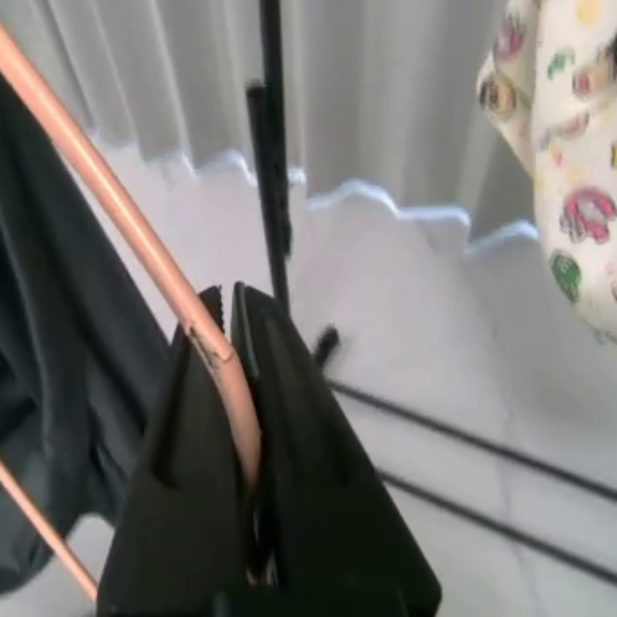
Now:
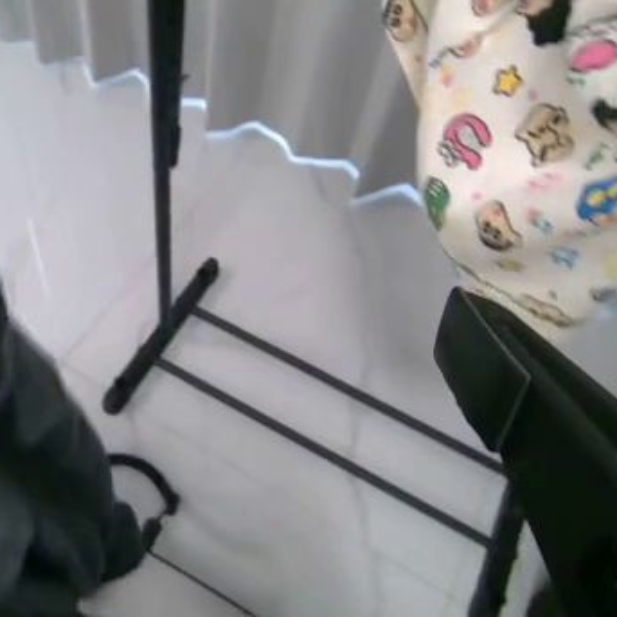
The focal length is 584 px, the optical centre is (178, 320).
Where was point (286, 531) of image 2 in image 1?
[448, 605]
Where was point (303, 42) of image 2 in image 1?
[393, 105]
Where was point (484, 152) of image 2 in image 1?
[611, 224]
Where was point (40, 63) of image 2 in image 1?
[143, 162]
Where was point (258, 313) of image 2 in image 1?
[385, 377]
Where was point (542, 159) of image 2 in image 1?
out of view
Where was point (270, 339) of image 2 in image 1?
[402, 401]
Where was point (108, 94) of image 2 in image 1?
[211, 183]
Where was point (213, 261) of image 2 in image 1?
[332, 332]
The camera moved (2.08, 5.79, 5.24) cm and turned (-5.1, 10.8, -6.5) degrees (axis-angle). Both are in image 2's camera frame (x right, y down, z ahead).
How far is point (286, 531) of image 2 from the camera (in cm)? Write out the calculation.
Same point in image 1: (448, 605)
Lens distortion: too large to triangulate
Estimated depth ≈ 101.3 cm
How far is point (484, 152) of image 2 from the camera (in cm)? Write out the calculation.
Same point in image 1: (611, 224)
Lens distortion: too large to triangulate
Estimated depth ≈ 53.2 cm
